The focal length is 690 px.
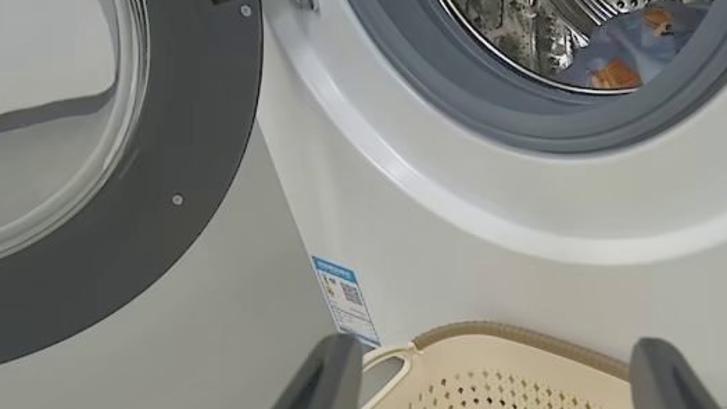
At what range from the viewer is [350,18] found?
0.505 m

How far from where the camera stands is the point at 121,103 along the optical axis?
47.5 cm

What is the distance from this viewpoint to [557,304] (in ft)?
1.598

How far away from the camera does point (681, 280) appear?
39.6cm

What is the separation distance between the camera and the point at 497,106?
46.3 cm

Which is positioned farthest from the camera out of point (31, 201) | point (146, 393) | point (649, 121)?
point (146, 393)

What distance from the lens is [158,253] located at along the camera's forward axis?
0.528m

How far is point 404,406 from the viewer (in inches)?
21.17

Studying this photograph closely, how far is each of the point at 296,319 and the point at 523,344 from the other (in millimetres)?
367

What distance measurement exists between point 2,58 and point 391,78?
0.241 meters

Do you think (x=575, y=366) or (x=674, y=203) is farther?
(x=575, y=366)

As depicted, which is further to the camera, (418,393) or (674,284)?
(418,393)

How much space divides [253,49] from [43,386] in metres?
0.539

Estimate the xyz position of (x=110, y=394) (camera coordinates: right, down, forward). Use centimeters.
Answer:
(-27.5, 21.1, 79.1)

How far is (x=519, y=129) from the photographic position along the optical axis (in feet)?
1.484

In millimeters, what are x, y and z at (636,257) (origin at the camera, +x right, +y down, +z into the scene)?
(174, 34, 416)

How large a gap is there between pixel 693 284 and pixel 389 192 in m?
0.249

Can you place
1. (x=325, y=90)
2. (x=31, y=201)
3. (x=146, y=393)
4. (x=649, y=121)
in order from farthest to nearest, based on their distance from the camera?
(x=146, y=393), (x=325, y=90), (x=31, y=201), (x=649, y=121)

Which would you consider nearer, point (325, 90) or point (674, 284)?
point (674, 284)

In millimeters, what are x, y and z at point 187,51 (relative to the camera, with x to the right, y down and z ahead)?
(-114, -101, 487)

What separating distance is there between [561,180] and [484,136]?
0.064m

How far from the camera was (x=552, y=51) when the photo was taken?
63.9 centimetres

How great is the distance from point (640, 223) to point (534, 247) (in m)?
0.084
